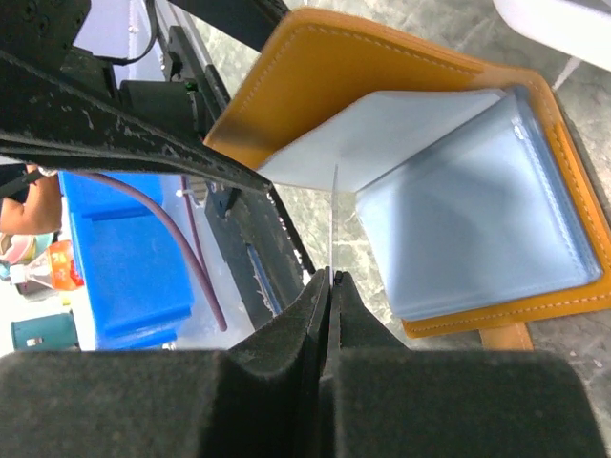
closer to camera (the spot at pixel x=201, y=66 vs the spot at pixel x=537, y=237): The spot at pixel x=537, y=237
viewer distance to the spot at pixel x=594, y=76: 112 mm
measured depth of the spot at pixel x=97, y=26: 592 mm
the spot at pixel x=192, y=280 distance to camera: 550 mm
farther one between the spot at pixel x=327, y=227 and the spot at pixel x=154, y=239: The spot at pixel x=154, y=239
